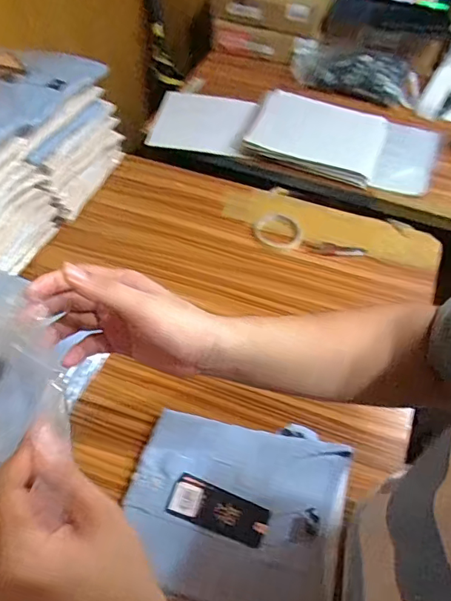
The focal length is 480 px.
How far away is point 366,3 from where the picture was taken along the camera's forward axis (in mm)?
1217

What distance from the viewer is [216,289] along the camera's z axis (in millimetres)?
815

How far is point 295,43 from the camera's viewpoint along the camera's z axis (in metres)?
1.234

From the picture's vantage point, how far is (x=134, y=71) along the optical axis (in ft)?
4.756

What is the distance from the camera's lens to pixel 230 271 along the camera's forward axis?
83.8cm

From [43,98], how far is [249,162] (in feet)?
1.373

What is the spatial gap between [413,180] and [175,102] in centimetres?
57.7

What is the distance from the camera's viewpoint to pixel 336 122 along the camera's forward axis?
1.116m

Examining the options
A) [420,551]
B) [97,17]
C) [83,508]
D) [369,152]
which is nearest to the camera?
[83,508]

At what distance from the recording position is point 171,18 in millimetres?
1310

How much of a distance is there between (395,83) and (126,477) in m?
1.036

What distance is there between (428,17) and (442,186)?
49.4 cm

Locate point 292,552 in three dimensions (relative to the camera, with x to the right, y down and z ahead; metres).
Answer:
(0.076, 0.286, 0.534)

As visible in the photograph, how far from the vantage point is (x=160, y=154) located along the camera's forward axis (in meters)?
1.024

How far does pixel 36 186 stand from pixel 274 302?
431mm

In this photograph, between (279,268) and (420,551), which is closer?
(420,551)

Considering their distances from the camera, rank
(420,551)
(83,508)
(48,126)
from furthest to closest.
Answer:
(48,126)
(420,551)
(83,508)

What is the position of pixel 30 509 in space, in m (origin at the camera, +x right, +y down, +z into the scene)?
(-0.109, 0.117, 0.263)

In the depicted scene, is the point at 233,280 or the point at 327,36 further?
the point at 327,36

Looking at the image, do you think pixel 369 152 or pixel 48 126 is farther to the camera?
pixel 369 152

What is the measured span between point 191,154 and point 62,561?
90.7cm

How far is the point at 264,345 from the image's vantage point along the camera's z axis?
408 millimetres

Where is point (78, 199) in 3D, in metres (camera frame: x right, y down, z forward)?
(-0.271, -0.185, 0.900)
